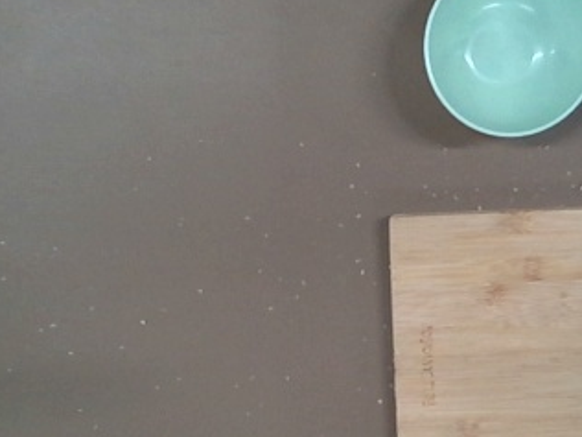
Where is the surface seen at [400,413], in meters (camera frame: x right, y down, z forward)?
(0.089, 0.158, 0.562)

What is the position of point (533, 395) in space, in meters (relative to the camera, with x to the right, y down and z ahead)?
(0.194, 0.142, 0.545)

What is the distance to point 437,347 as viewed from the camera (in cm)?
54.9

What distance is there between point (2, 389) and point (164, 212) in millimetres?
210

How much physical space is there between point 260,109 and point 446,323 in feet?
0.714

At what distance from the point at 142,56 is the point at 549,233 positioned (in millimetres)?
334

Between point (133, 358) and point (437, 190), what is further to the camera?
point (133, 358)

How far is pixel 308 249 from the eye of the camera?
566 mm

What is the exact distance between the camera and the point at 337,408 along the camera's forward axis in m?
0.582

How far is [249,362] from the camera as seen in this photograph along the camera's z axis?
0.586m

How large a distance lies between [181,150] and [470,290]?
0.247 m

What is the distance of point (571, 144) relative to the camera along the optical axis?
1.728 ft

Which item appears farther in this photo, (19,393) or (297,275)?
(19,393)

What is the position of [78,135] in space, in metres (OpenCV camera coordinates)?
(-0.161, -0.062, 0.577)

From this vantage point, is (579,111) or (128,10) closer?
(579,111)

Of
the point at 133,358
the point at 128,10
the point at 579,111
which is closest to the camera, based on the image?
the point at 579,111

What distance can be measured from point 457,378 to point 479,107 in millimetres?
212

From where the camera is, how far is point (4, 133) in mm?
584

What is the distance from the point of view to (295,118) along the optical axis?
21.74 inches

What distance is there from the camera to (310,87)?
54.8 cm

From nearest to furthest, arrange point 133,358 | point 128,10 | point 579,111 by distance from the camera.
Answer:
point 579,111, point 128,10, point 133,358

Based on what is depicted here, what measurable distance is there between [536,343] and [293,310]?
0.195m

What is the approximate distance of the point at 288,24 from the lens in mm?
543
